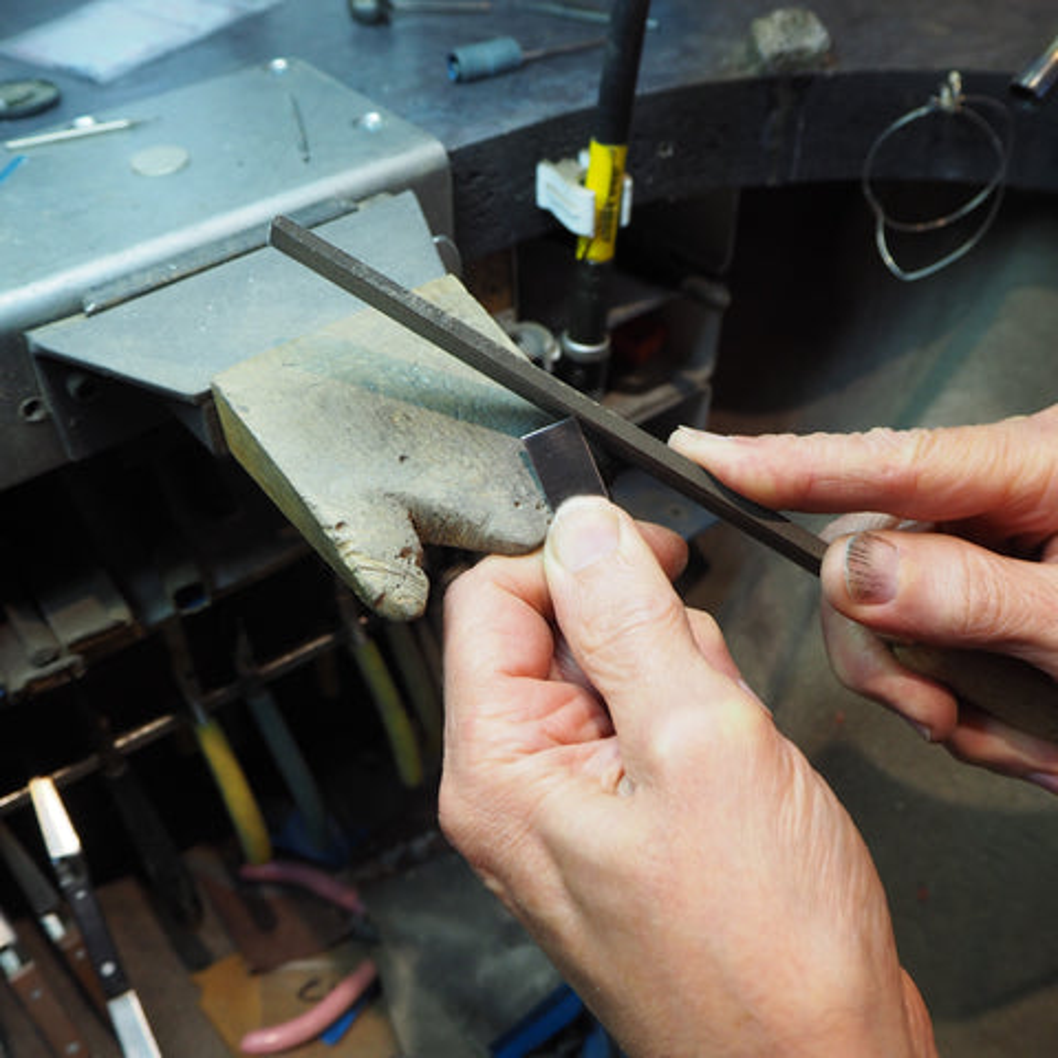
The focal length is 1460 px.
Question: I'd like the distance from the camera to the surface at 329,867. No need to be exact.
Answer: Somewhere near 74 centimetres.

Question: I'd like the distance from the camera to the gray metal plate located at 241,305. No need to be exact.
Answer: Somewhere near 43 centimetres.

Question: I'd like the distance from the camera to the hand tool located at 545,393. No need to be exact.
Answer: Somewhere near 40 centimetres.

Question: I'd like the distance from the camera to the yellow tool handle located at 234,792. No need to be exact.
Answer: Somewhere near 64 centimetres.

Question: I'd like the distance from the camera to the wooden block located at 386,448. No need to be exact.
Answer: Somewhere near 40 centimetres.

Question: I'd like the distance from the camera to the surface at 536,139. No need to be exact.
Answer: Somewhere near 52 centimetres.

